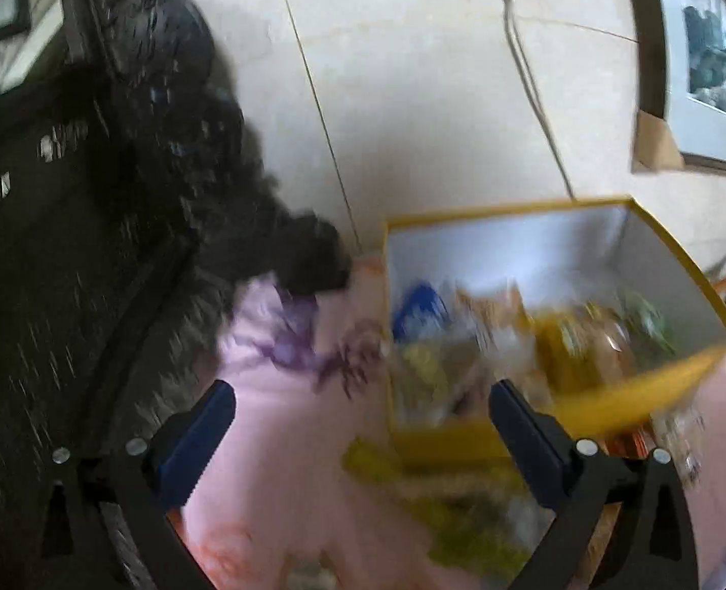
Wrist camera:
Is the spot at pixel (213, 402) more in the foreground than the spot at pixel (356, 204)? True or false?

true

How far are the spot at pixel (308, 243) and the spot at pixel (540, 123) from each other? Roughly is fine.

0.37 meters

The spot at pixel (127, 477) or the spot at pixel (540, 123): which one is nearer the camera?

the spot at pixel (127, 477)

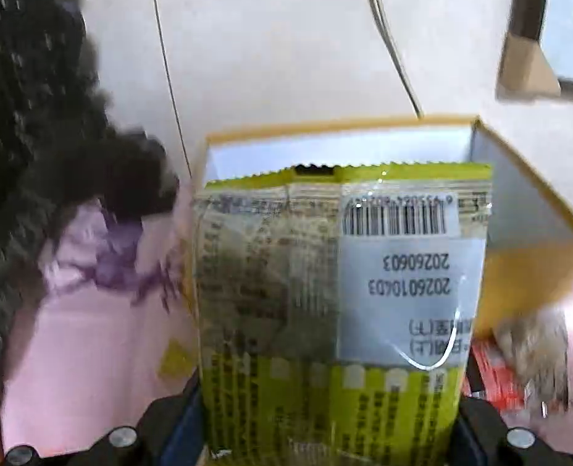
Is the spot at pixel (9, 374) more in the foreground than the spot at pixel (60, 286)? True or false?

true

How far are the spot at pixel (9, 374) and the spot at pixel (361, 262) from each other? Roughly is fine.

0.40 meters

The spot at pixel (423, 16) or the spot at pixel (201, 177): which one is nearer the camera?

the spot at pixel (201, 177)

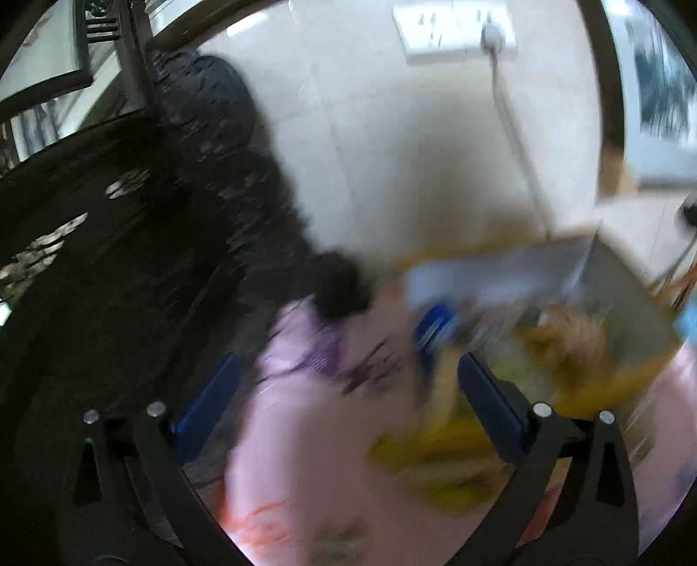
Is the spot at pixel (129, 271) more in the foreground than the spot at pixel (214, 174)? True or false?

true

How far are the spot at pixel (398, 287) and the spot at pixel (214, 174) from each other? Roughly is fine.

0.35 meters

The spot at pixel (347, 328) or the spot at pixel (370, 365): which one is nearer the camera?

the spot at pixel (370, 365)

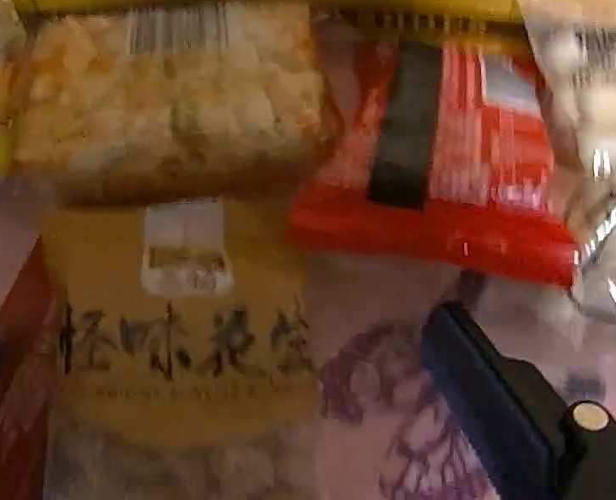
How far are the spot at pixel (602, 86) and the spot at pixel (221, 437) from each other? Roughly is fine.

0.12 meters

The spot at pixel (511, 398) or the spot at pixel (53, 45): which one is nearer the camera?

the spot at pixel (511, 398)

